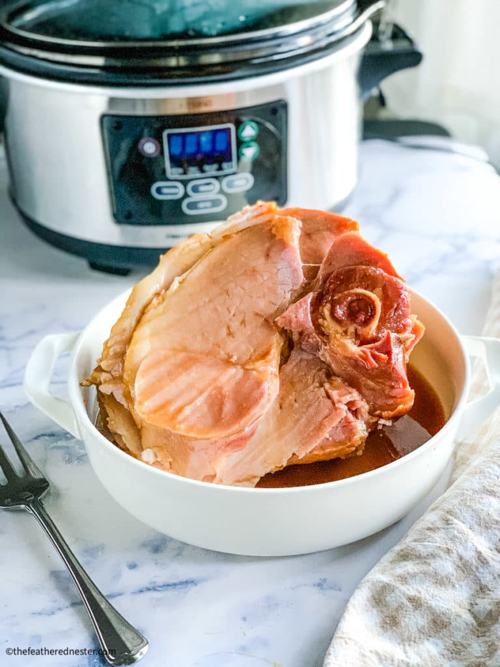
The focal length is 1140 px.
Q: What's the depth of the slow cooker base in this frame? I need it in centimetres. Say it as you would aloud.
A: One hundred four centimetres.
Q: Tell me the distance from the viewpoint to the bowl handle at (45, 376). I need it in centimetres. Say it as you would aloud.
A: Eighty-one centimetres.
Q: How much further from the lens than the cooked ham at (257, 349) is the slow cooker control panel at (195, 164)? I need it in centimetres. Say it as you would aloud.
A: Twenty-one centimetres.
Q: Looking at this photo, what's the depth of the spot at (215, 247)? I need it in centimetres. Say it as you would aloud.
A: Seventy-eight centimetres.
